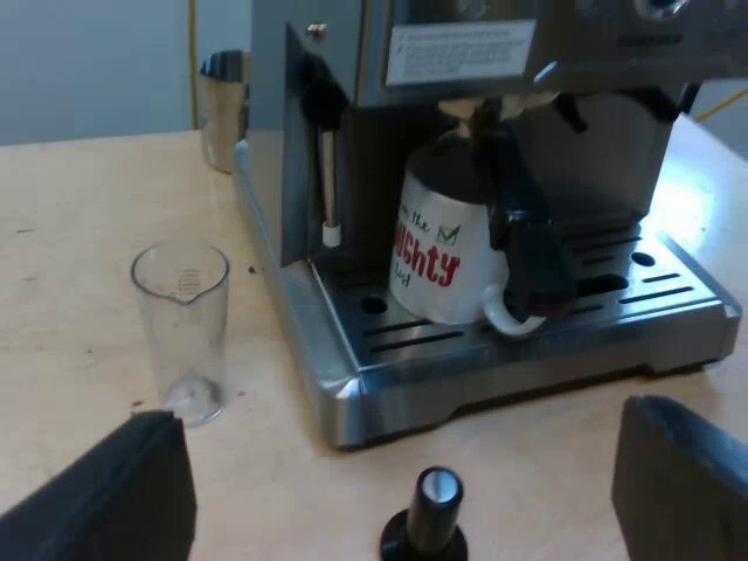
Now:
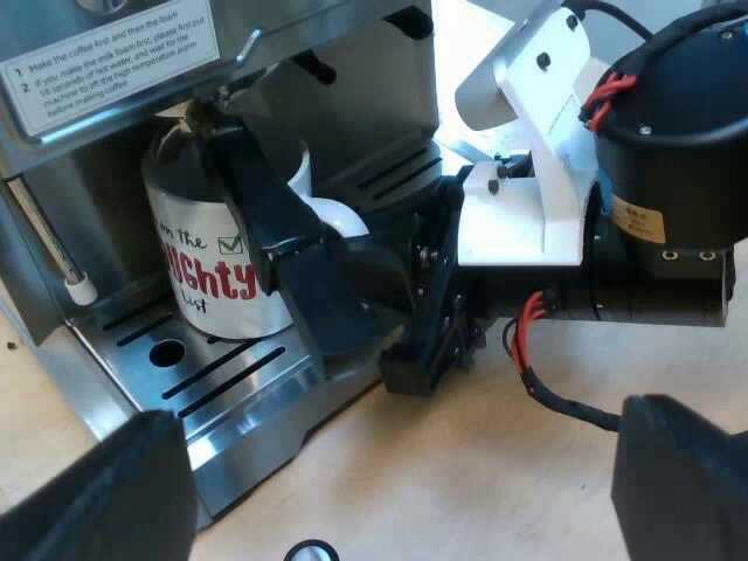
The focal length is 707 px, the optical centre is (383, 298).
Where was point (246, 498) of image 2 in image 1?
[391, 442]
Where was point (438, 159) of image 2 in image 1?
[638, 238]
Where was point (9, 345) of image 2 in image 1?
[251, 269]
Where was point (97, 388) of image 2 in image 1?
[316, 311]
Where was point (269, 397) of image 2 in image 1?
[439, 364]
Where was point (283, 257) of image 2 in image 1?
[519, 223]
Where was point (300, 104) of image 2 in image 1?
[541, 153]
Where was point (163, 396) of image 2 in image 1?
[362, 332]
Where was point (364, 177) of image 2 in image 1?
[569, 232]
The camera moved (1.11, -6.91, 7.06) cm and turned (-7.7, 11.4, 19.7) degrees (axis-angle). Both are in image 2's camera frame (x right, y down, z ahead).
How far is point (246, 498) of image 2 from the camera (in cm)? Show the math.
Match in image 1: (391, 442)
Lens distortion: small
With the camera's turn undone = (391, 442) rotated by (7.7, -11.4, -19.7) degrees = (285, 361)
Shift in y = 361 - 498 = -137 px
Pixels from centre = 361 - 298 = 63 px
Depth = (focal length * move down - pixels from centre * move ahead) / shift = (707 * (-6.91) - 63 * 7.06) / (-137) = (-4885.37 - 444.78) / (-137) = -5330.15 / (-137) = 38.9 cm
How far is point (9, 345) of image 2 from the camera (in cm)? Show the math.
Match in image 1: (251, 269)
Lens distortion: small
With the camera's turn undone = (251, 269) rotated by (7.7, -11.4, -19.7) degrees = (79, 245)
Shift in y = 245 - 345 = -100 px
Pixels from centre = 245 - 298 = -53 px
Depth = (focal length * move down - pixels from centre * move ahead) / shift = (707 * (-6.91) - (-53) * 7.06) / (-100) = (-4885.37 - (-374.18)) / (-100) = -4511.19 / (-100) = 45.1 cm
